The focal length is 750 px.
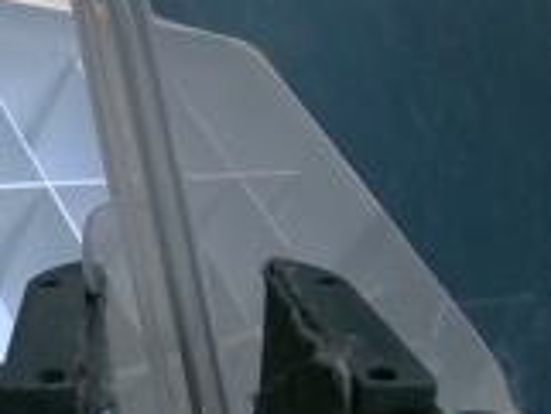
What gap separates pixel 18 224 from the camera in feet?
0.88

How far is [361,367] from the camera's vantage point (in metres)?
0.08

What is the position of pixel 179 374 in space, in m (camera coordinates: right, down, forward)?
(-0.012, 0.021, 0.090)

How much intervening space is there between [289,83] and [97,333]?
9.6 centimetres

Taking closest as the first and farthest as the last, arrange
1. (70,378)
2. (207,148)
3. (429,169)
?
(70,378) → (207,148) → (429,169)

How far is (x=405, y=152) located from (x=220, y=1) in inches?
2.79

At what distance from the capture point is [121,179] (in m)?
0.09

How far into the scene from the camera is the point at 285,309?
95mm

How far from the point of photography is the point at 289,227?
158 millimetres

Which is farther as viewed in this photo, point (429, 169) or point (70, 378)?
point (429, 169)

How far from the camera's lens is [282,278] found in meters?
0.10

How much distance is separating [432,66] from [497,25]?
4.3 cm

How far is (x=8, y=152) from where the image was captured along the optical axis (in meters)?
0.27

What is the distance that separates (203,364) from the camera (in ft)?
0.30

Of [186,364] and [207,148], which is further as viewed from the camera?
[207,148]

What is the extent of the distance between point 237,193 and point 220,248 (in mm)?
17

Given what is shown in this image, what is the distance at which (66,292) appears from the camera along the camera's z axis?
9.2cm

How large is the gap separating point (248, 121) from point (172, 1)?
0.092 ft

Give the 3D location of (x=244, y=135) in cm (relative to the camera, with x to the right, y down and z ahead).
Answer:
(-0.7, -1.4, 15.3)

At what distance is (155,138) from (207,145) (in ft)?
0.14

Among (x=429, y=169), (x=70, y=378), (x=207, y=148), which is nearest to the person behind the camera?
(x=70, y=378)

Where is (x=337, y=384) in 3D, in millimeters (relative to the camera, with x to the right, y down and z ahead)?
(6, 18, 78)
